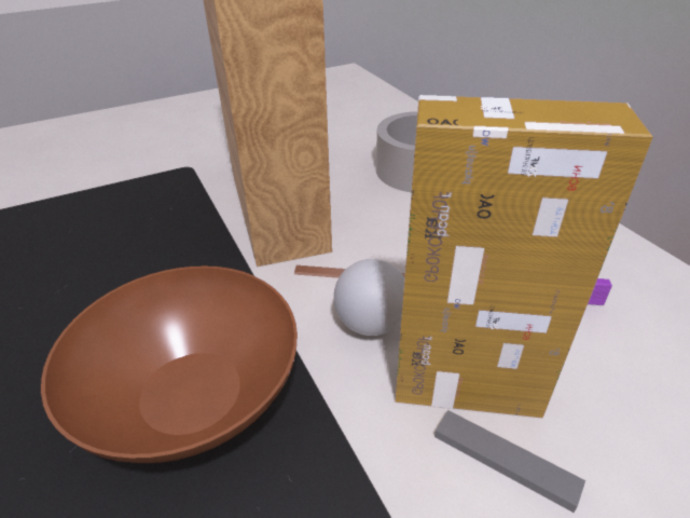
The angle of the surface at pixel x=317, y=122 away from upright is 0 degrees.
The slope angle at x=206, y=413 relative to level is 0 degrees.
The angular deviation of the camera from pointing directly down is 51 degrees.
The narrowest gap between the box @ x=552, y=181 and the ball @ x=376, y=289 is 0.5 inches.
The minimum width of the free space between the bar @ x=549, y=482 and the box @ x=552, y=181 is 0.2 inches.
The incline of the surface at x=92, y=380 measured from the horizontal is 45 degrees.
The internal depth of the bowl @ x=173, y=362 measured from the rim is 1.8 inches.
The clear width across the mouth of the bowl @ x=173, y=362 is 5.5 inches.
